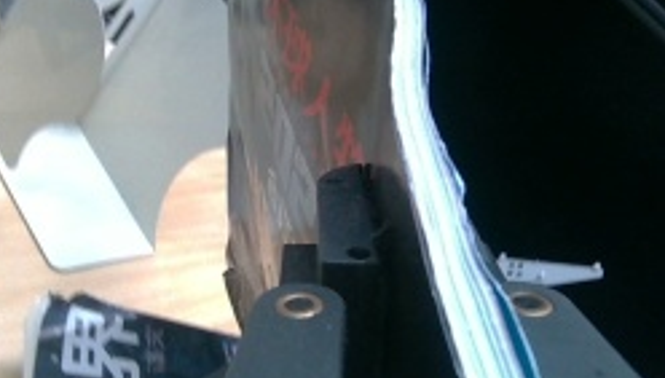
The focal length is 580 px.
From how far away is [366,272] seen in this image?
0.263 ft

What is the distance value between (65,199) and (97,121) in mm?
80

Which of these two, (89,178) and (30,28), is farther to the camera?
(89,178)

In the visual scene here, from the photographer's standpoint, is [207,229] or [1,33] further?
[207,229]

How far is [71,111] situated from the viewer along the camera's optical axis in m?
0.33

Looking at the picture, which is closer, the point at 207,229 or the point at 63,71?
the point at 63,71

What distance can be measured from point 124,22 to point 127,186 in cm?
12.3

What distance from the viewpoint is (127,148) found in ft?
1.46

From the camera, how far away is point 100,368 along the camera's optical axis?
285 millimetres

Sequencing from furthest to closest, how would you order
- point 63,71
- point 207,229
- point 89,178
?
1. point 207,229
2. point 89,178
3. point 63,71

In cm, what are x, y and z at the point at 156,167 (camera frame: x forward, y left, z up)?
(42.9, 13.1, 1.6)

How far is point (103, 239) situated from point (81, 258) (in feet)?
0.09

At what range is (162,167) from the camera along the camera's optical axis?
1.401 feet

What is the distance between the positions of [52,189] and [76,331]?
15.4cm

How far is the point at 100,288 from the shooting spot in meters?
0.38

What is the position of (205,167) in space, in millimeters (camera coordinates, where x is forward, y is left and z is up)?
(562, 124, 21)

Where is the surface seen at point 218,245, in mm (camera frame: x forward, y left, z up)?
(497, 98, -48)

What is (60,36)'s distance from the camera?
1.100 feet

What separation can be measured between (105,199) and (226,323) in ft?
0.43

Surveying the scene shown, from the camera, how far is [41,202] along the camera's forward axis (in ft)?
1.28

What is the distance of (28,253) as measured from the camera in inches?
14.19

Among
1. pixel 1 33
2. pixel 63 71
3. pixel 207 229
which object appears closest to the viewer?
pixel 63 71

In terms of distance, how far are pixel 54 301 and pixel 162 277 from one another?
0.14 metres
